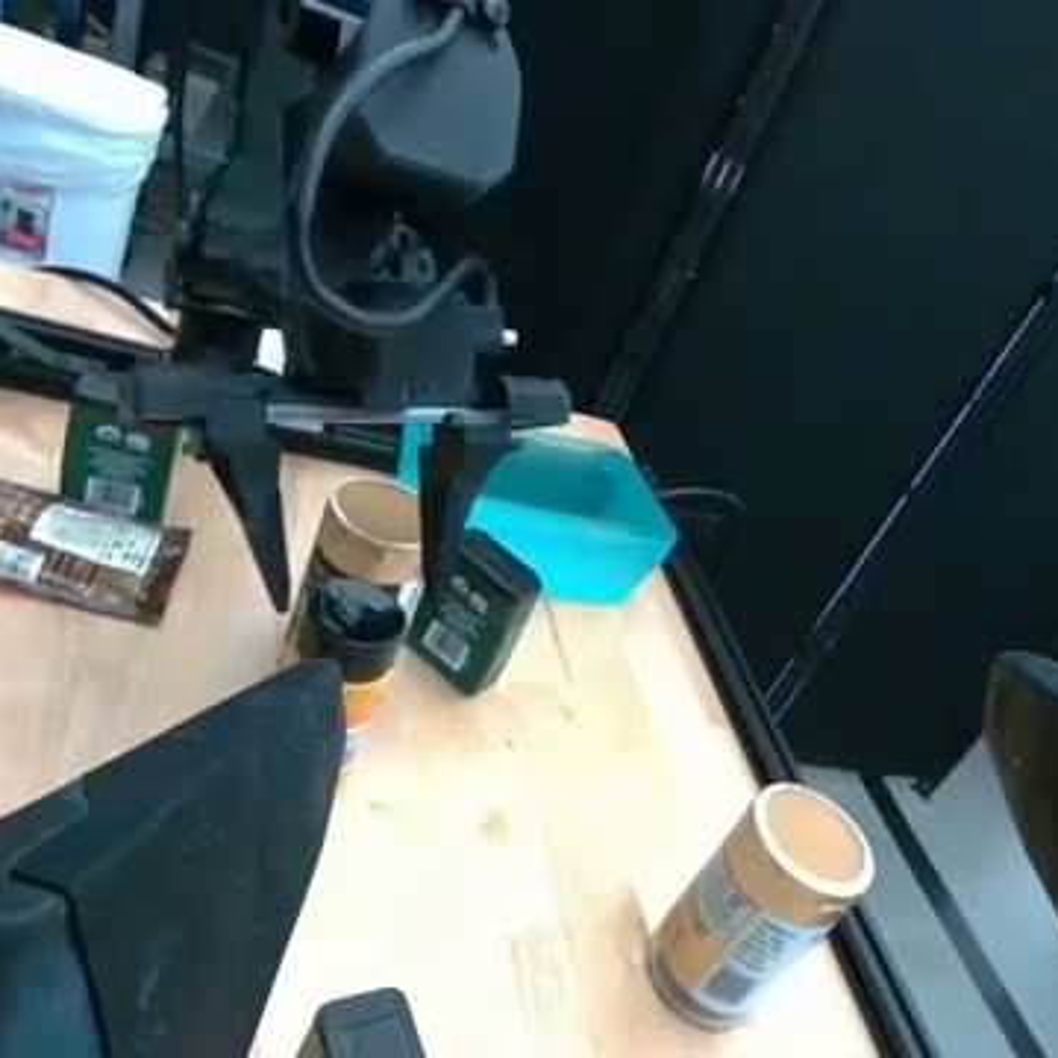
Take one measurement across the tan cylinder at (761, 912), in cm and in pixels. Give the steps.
True size ≈ 5.2 cm
Endpoints: (705, 867), (805, 948)
Apparent size = √((805 - 705)² + (948 - 867)²) = 129 px
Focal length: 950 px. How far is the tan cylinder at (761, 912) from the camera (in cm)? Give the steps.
Depth = focal length × true size / apparent size = 950 × 5.2 / 129 = 38.3 cm
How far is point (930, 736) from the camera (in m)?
1.964
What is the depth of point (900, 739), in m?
1.957
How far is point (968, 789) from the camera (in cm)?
217.0
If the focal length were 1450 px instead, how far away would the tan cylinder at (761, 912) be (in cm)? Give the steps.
Depth = focal length × true size / apparent size = 1450 × 5.2 / 129 = 58.4 cm
